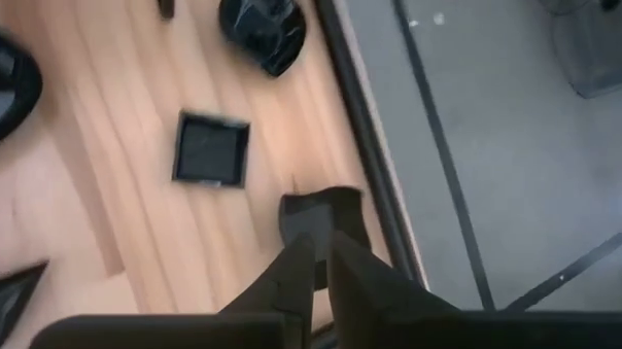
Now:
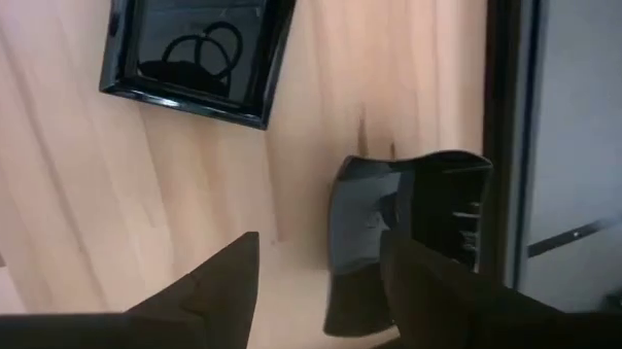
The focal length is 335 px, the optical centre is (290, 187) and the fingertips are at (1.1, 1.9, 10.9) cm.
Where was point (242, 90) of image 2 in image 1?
[231, 175]
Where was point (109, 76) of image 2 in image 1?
[174, 174]
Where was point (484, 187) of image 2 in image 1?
[362, 204]
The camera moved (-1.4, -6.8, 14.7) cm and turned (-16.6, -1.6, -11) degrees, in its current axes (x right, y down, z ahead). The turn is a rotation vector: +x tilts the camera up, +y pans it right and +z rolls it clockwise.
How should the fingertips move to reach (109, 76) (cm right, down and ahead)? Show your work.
Same point in image 1: (174, 174)
Lens distortion: small
With the camera's turn undone = (174, 174) rotated by (16.6, 1.6, 11) degrees = (192, 51)
Shift in x = 192 - 109 = 83 px
Pixels from centre = 192 - 290 = -98 px
Depth = (focal length * move right - pixels from centre * move ahead) / shift = (335 * (-1.4) - (-98) * 14.7) / 83 = (-469 - (-1440.6)) / 83 = 971.6 / 83 = 11.7 cm
Right of the camera = (x - centre x) * depth / focal length = (109 - 290) * 11.7 / 335 = -6.3 cm
Down from the camera = (y - centre y) * depth / focal length = (76 - 187) * 11.7 / 335 = -3.9 cm
Offset = (right, down, depth) - fingertips = (-6.3, -3.9, 11.7) - (1.1, 1.9, 10.9) = (-7.4, -5.8, 0.8) cm
Between the fingers? no
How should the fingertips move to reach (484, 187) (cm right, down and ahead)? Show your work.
Same point in image 1: (362, 204)
Lens distortion: small
With the camera's turn undone = (362, 204) rotated by (16.6, 1.6, 11) degrees = (378, 121)
Shift in x = 378 - 484 = -106 px
Pixels from centre = 378 - 290 = 88 px
Depth = (focal length * move right - pixels from centre * move ahead) / shift = (335 * (-1.4) - 88 * 14.7) / (-106) = (-469 - 1293.6) / (-106) = -1762.6 / (-106) = 16.6 cm
Right of the camera = (x - centre x) * depth / focal length = (484 - 290) * 16.6 / 335 = 9.6 cm
Down from the camera = (y - centre y) * depth / focal length = (187 - 187) * 16.6 / 335 = 0.0 cm
Offset = (right, down, depth) - fingertips = (9.6, 0.0, 16.6) - (1.1, 1.9, 10.9) = (8.5, -1.9, 5.7) cm
Between the fingers? no
